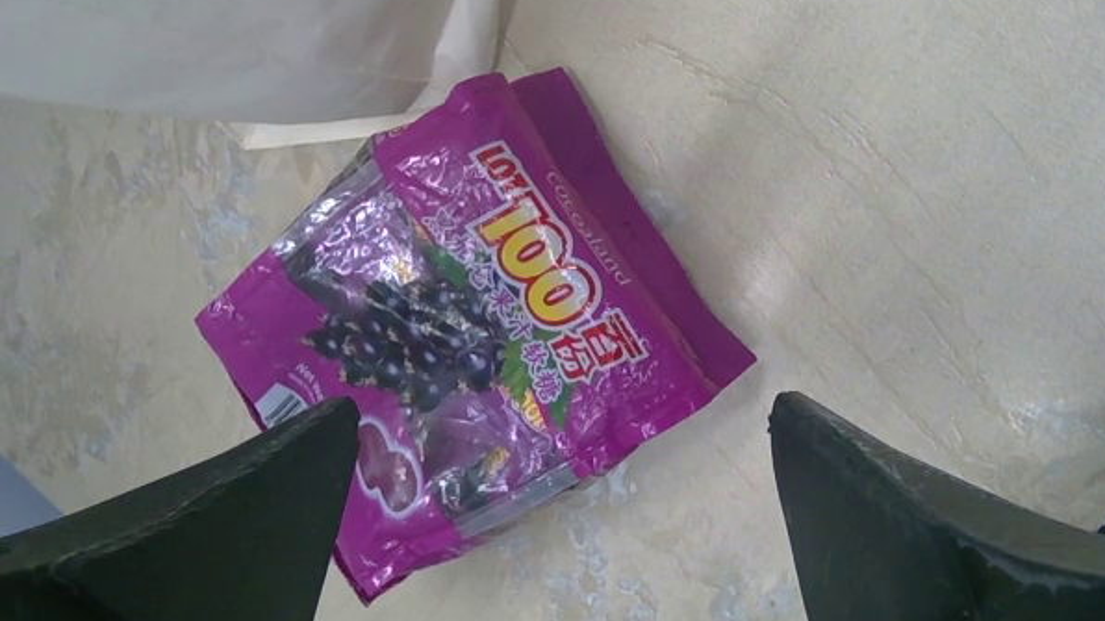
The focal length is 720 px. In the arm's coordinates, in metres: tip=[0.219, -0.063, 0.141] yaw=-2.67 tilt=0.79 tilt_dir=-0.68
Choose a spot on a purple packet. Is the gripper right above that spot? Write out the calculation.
Purple packet: at (473, 321)
Spot straight below the gripper: (674, 340)
Offset right in the image ≈ -0.066 m
Offset up in the image ≈ 0.003 m
Image right, in the arm's axes = (cos(yaw), sin(yaw)) = (cos(-2.67), sin(-2.67)) = (-0.891, -0.454)
Image up, in the arm's axes = (-sin(yaw), cos(yaw)) = (0.454, -0.891)
Move = offset right × image right + offset up × image up = -0.066 × (-0.891, -0.454) + 0.003 × (0.454, -0.891) = (0.060, 0.027) m
Goal = tip + move = (0.219, -0.063) + (0.060, 0.027) = (0.279, -0.036) m
Distance to move = √(0.060² + 0.027²) = 0.066 m
Lined up (within 0.02 m)? 0.066 ≥ 0.02, so no
